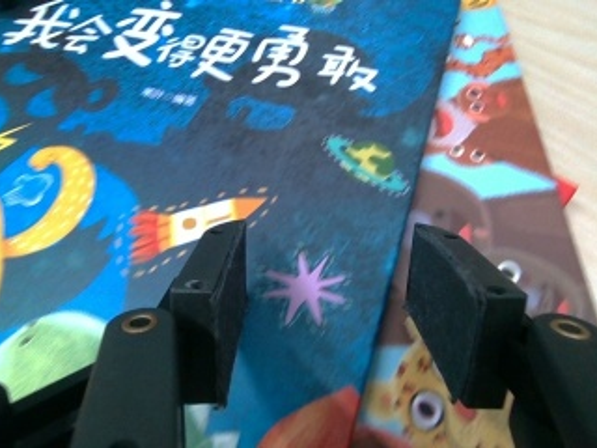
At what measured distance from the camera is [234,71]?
0.511 feet

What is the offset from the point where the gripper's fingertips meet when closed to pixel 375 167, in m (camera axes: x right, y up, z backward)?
(0.016, 0.023, -0.004)

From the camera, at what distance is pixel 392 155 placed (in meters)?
0.119

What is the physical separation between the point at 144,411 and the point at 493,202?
0.114m

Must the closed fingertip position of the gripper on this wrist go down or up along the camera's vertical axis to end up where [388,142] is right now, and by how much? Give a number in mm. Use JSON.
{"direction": "up", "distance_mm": 31}

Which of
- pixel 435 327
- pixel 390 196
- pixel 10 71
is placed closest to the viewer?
pixel 435 327

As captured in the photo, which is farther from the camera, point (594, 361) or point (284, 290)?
point (284, 290)

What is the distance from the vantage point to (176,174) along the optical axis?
120mm

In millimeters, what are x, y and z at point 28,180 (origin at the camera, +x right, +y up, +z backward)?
(-87, 14, -127)

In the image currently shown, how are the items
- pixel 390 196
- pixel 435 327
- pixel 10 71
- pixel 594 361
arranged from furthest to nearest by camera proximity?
pixel 10 71
pixel 390 196
pixel 435 327
pixel 594 361

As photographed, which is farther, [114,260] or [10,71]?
[10,71]

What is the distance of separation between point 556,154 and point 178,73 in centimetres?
15.6

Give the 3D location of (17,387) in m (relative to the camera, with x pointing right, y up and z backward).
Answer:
(-0.062, -0.036, -0.087)

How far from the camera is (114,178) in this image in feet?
0.397

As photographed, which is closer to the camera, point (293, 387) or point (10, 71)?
point (293, 387)

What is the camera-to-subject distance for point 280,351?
8.9 cm

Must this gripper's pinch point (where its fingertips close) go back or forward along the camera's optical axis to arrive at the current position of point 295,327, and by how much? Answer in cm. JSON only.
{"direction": "back", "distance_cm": 2.2}

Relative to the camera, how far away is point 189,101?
0.144 metres

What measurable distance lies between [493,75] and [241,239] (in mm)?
120

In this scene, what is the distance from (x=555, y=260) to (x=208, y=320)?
10.0 centimetres

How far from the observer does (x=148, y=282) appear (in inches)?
3.84

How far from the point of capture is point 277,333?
0.091m

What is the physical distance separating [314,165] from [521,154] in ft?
0.230

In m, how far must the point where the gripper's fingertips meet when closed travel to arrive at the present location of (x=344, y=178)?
0.020

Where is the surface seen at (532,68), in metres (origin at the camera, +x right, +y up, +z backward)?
(0.109, 0.073, -0.191)

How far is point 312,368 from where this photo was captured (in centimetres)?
8.7
